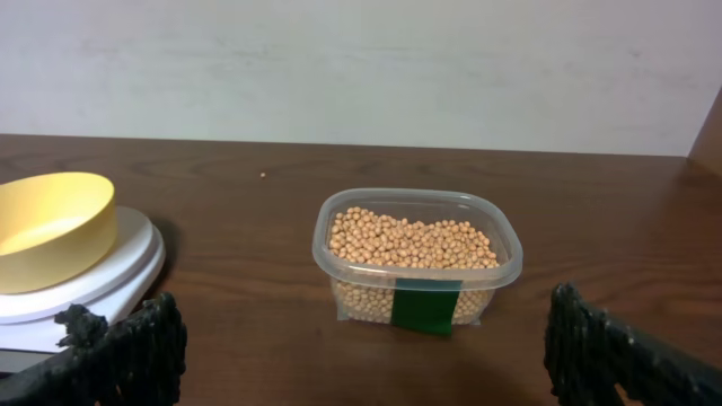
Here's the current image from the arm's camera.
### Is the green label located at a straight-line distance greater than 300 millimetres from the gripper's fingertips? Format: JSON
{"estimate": false}

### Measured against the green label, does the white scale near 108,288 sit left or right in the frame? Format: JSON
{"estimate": "left"}

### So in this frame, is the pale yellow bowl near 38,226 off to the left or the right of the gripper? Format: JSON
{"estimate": "left"}

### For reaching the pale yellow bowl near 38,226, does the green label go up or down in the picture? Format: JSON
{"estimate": "up"}

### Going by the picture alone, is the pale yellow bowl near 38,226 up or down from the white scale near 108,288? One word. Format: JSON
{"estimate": "up"}

